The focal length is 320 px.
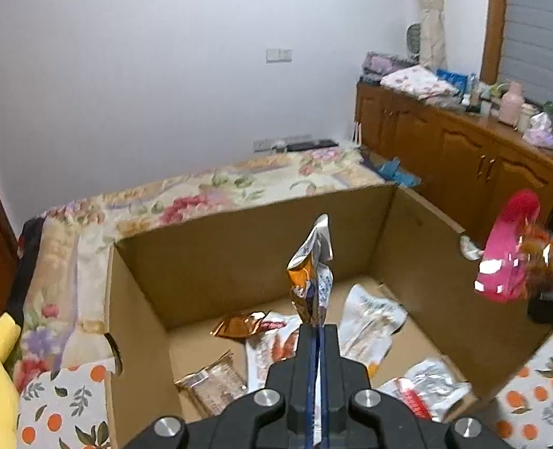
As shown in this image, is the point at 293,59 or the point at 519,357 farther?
the point at 293,59

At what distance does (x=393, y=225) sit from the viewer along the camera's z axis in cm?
34.6

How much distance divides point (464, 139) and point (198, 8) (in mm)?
1600

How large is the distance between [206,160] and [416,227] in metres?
1.86

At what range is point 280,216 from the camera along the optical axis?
1.021 feet

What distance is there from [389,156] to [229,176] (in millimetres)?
1173

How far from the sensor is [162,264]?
0.29 metres

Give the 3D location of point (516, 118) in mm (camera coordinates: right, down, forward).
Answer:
(1173, -570, 1217)

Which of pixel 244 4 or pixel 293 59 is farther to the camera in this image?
pixel 293 59

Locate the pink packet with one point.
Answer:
[517, 259]

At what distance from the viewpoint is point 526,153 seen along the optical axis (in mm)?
1021

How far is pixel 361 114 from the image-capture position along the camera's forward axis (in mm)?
2142

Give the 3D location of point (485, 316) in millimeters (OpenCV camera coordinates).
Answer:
(184, 80, 232)

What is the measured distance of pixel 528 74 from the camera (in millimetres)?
1225

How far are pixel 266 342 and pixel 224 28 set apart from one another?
1.84 metres

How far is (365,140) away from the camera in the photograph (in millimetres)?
2174

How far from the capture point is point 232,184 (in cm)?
122.1

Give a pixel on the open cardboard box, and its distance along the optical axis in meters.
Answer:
(135, 300), 0.261 meters

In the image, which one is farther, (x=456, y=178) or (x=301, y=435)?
(x=456, y=178)
